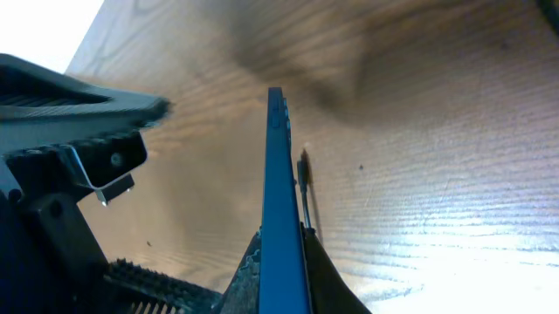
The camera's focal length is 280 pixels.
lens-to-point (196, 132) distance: 38.3 centimetres
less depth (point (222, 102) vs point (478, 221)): point (478, 221)
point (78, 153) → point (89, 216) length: 73.3 centimetres
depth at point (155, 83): 44.9 centimetres
